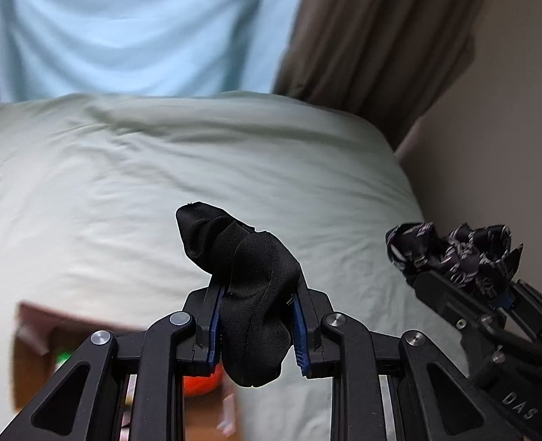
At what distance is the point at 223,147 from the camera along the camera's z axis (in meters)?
0.557

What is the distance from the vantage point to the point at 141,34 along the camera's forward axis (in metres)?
0.589

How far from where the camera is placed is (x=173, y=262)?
0.404 metres

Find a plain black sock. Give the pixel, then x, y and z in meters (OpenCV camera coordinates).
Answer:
[245,278], at (-0.009, 0.022, 0.096)

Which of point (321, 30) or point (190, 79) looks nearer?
point (321, 30)

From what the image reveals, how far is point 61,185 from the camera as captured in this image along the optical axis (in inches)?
15.85

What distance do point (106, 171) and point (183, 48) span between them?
1.650 ft

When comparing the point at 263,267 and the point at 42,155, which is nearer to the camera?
the point at 263,267

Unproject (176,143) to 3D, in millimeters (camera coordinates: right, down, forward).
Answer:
(-204, -165, 530)

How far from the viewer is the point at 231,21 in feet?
2.072

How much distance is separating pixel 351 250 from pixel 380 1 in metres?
0.639

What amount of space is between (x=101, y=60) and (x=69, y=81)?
15.6cm

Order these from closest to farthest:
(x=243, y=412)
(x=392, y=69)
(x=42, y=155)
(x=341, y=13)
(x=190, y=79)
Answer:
(x=243, y=412) < (x=42, y=155) < (x=341, y=13) < (x=392, y=69) < (x=190, y=79)

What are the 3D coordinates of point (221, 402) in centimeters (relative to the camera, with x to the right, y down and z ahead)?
(-6.6, 25.9, 30.5)

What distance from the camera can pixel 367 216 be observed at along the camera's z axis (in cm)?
55.9

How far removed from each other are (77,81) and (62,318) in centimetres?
82.9

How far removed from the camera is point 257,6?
0.603m

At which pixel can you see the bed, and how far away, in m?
(94,197), 0.417 m

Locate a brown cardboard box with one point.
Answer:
(34,352)

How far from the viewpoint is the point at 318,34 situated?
524 mm
